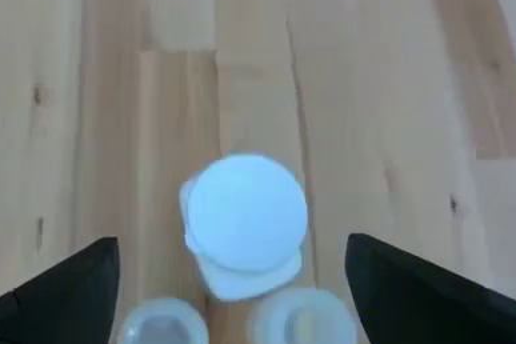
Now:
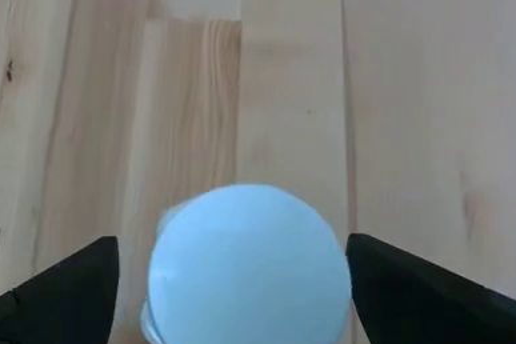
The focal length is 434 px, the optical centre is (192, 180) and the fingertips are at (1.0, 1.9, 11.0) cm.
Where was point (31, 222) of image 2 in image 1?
[67, 211]
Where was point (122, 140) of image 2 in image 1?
[132, 145]
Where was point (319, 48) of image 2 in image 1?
[275, 68]
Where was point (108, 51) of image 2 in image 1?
[114, 77]
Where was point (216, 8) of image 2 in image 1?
[195, 40]
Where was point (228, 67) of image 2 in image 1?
[209, 86]
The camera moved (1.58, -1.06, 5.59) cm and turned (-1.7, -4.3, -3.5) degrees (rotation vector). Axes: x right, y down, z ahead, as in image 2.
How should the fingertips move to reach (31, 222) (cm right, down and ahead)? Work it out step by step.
Match in image 1: (67, 211)
Lens distortion: small
Corrected for the turn = (67, 211) rotated by (1.7, 4.3, 3.5) degrees = (100, 191)
Parallax in x = 100 − 31 = 69 px
Pixels from centre = 100 − 192 = -92 px
Depth = (focal length × move right − pixels from centre × move ahead) ÷ parallax = (434 × 1.58 − (-92) × 5.59) ÷ 69 = (685.72 − (-514.28)) ÷ 69 = 1200 ÷ 69 = 17.4 cm
Right of the camera = (x − centre x) × depth ÷ focal length = (31 − 192) × 17.4 ÷ 434 = -6.5 cm
Down from the camera = (y − centre y) × depth ÷ focal length = (222 − 180) × 17.4 ÷ 434 = 1.7 cm
From the fingertips = (right, down, depth) − fingertips = (-6.5, 1.7, 17.4) − (1.0, 1.9, 11.0) = (-7.5, -0.2, 6.4) cm
If I closed now, would that point be between the fingertips? no
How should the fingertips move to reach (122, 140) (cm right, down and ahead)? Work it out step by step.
Match in image 1: (132, 145)
Lens distortion: small
Corrected for the turn = (132, 145) rotated by (1.7, 4.3, 3.5) degrees = (167, 130)
Parallax in x = 167 − 122 = 45 px
Pixels from centre = 167 − 192 = -25 px
Depth = (focal length × move right − pixels from centre × move ahead) ÷ parallax = (434 × 1.58 − (-25) × 5.59) ÷ 45 = (685.72 − (-139.75)) ÷ 45 = 825.47 ÷ 45 = 18.3 cm
Right of the camera = (x − centre x) × depth ÷ focal length = (122 − 192) × 18.3 ÷ 434 = -3.0 cm
Down from the camera = (y − centre y) × depth ÷ focal length = (140 − 180) × 18.3 ÷ 434 = -1.7 cm
From the fingertips = (right, down, depth) − fingertips = (-3.0, -1.7, 18.3) − (1.0, 1.9, 11.0) = (-4.0, -3.6, 7.3) cm
If I closed now, would that point be between the fingertips? no
